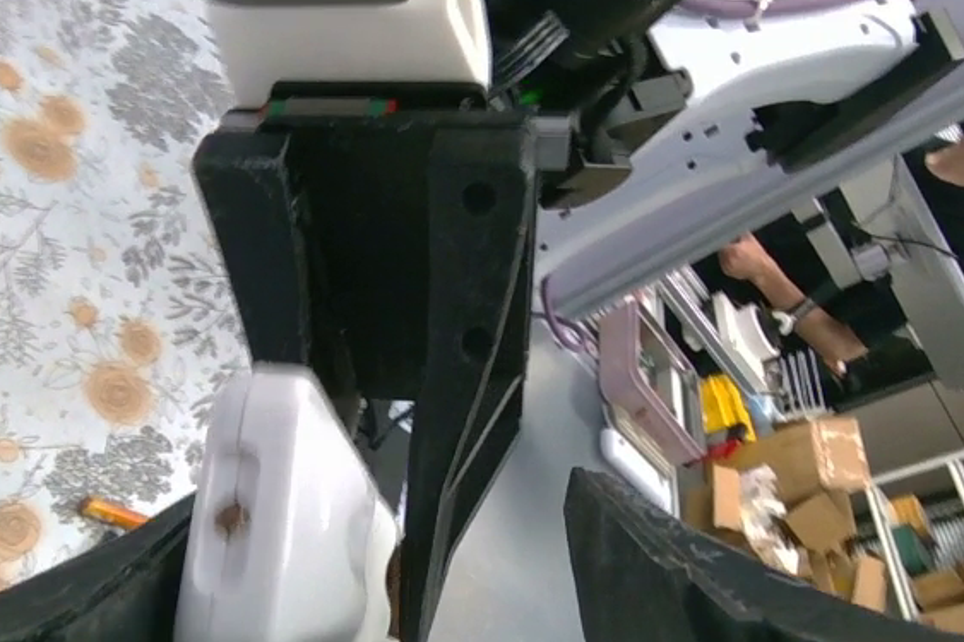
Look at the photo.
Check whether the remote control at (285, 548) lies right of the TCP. no
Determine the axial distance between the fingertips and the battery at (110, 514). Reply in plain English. The approach-axis offset between the TCP and the battery at (110, 514) is 5.0in.
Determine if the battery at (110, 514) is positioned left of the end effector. yes
